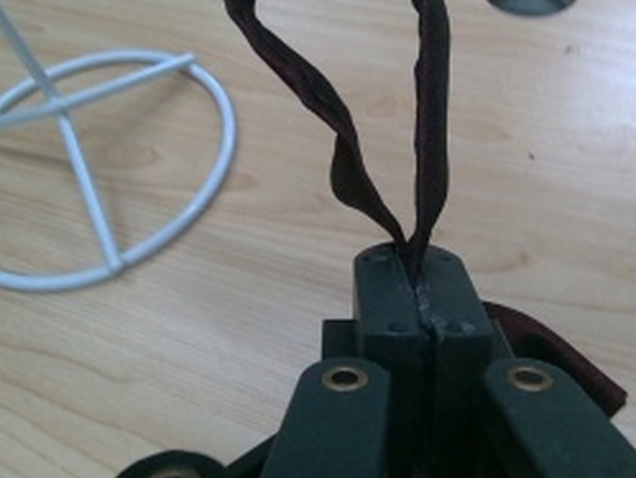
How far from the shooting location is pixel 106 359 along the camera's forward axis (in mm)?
207

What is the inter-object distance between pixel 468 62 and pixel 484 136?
4.8cm

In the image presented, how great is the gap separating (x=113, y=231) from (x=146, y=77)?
0.077m

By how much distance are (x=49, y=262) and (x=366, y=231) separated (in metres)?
0.130

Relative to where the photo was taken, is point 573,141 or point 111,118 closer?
point 573,141

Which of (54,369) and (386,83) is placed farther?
(386,83)

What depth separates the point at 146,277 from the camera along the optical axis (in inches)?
8.76

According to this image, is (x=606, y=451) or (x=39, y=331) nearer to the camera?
(x=606, y=451)

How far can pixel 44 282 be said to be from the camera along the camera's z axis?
0.735ft

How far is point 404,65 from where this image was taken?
0.268 metres

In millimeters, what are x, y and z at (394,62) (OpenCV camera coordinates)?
(37, -85, 269)

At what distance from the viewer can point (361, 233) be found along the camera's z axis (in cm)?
21.9

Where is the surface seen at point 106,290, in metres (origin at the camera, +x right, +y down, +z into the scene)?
(-0.082, 0.020, 0.222)

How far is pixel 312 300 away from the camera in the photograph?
207 mm

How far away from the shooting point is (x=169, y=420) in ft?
0.627

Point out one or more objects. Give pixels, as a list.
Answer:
- dark strap (432,113)

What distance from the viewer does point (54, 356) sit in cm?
21.0

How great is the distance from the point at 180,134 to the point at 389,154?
0.098m
